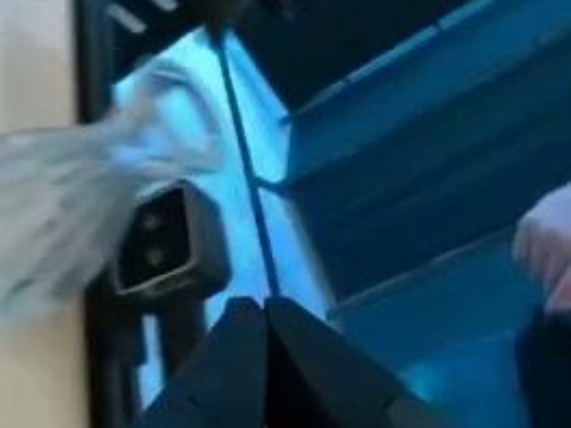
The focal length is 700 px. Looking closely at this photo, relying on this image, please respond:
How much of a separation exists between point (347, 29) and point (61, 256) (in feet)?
9.591

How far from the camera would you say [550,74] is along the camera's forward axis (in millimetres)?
2621

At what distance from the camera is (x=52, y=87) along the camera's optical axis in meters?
0.348

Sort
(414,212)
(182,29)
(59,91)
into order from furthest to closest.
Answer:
(414,212) > (182,29) > (59,91)

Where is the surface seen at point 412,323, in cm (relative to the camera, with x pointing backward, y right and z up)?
(-260.7, 44.4, -39.2)

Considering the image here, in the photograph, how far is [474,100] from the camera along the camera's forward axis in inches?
108.45

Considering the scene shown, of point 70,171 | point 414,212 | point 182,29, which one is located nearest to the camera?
point 70,171

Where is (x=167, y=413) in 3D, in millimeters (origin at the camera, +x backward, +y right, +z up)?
(-67, -11, -19)

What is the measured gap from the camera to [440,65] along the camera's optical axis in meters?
2.886

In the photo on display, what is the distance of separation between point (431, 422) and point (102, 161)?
0.178m

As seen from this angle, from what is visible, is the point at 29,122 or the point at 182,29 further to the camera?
the point at 182,29

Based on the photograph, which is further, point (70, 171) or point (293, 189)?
point (293, 189)

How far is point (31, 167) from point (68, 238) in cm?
2.8

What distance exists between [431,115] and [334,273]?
28.62 inches

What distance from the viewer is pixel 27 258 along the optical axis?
225 mm

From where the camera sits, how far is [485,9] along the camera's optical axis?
2861 mm

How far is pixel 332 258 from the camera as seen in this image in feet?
9.421

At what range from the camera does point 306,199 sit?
3.030 meters

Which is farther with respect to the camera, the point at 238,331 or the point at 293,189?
the point at 293,189

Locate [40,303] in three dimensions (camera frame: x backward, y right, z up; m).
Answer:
(-0.231, -0.084, -0.031)

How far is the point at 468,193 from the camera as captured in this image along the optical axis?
2.642 meters

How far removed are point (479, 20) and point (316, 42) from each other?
655 millimetres

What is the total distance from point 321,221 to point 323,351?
9.420 ft
